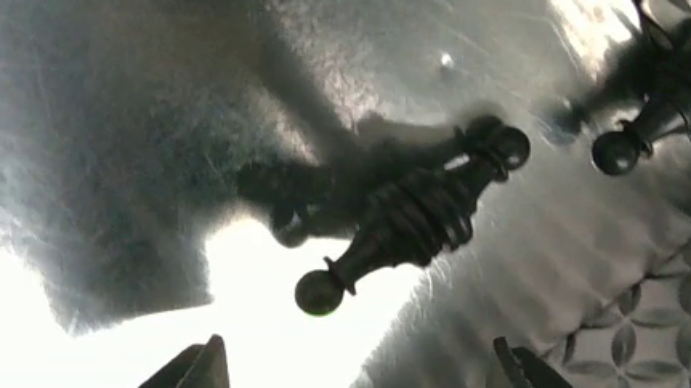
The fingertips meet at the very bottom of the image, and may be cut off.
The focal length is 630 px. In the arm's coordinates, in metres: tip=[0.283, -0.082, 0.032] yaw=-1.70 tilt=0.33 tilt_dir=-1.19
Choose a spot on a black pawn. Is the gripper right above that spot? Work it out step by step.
Black pawn: pixel (416, 220)
Going straight down, the gripper lands at: (328, 306)
Offset right in the picture ≈ 0.011 m
Offset up in the picture ≈ 0.022 m
Picture right, in the arm's axes = (cos(yaw), sin(yaw)) = (cos(-1.70), sin(-1.70)) = (-0.129, -0.992)
Picture up, in the arm's axes = (-sin(yaw), cos(yaw)) = (0.992, -0.129)
Move = offset right · picture right + offset up · picture up = 0.011 · (-0.129, -0.992) + 0.022 · (0.992, -0.129) = (0.020, -0.014) m
Target = tip + move = (0.283, -0.082) + (0.020, -0.014) = (0.303, -0.096) m
Distance to move = √(0.020² + (-0.014)²) = 0.024 m
Lined up (within 0.02 m)? 0.024 ≥ 0.02, so no
